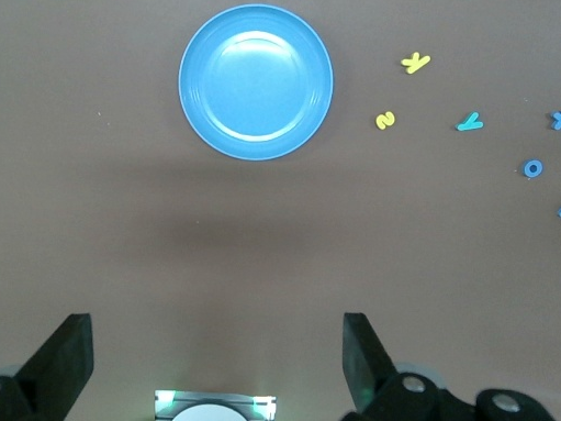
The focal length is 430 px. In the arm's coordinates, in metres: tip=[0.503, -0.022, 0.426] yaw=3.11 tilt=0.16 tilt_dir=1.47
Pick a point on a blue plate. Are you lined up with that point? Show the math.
Blue plate: pixel (256, 71)
Spot straight below the gripper: (241, 130)
Error right in the image ≈ 0.022 m
Error up in the image ≈ 0.076 m
Image right, in the arm's axes = (cos(yaw), sin(yaw)) = (cos(3.11), sin(3.11)) = (-1.000, 0.032)
Image up, in the arm's axes = (-sin(yaw), cos(yaw)) = (-0.032, -1.000)
Move = error right × image right + error up × image up = 0.022 × (-1.000, 0.032) + 0.076 × (-0.032, -1.000) = (-0.024, -0.075) m
New position = tip + move = (0.503, -0.022) + (-0.024, -0.075) = (0.479, -0.097) m
Distance to move = √((-0.024)² + (-0.075)²) = 0.079 m
Lined up (within 0.02 m)? 0.079 ≥ 0.02, so no
